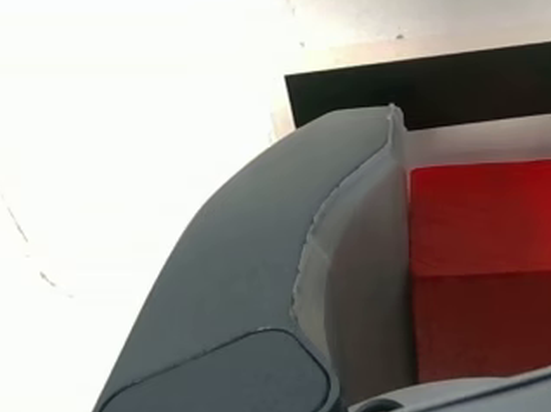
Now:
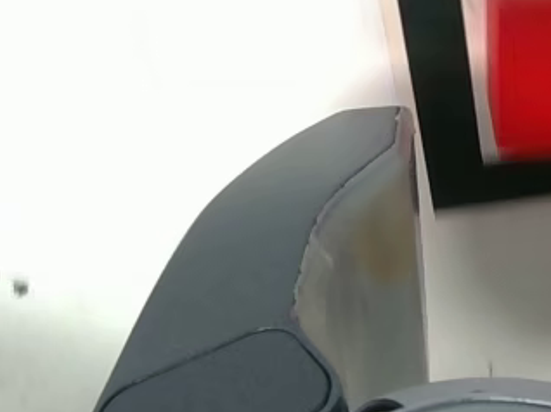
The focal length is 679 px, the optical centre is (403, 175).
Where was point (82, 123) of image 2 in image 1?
out of view
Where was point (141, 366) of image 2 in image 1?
on the gripper
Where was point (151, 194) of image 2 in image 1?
[42, 374]
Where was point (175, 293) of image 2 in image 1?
on the gripper
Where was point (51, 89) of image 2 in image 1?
out of view
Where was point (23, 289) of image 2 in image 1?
out of view
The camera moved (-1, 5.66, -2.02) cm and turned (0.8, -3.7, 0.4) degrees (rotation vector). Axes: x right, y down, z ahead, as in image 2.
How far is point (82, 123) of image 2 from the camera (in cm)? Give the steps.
Match in image 1: out of view, so can't triangulate
Estimated depth ≈ 21.5 cm
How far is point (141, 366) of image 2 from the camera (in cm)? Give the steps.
Match in image 1: it moves with the camera, so can't triangulate
Estimated depth ≈ 7.3 cm
